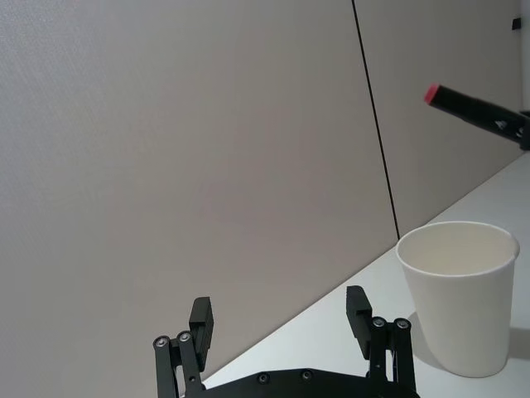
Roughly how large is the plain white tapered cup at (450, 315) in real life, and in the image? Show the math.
Physical span: about 13.2 cm
Endpoints: (445, 367), (460, 221)
Span in pixels = sqrt((460 - 445)^2 + (367 - 221)^2) = 147 px
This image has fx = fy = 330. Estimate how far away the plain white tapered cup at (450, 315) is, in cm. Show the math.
Depth = focal length * physical span / span in pixels = 330 * 13.2 / 147 = 29.6 cm
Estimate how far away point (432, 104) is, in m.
0.216
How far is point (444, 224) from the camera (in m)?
0.310
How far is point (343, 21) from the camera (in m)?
0.423
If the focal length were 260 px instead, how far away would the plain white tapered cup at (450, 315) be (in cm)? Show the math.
Depth = focal length * physical span / span in pixels = 260 * 13.2 / 147 = 23.3 cm
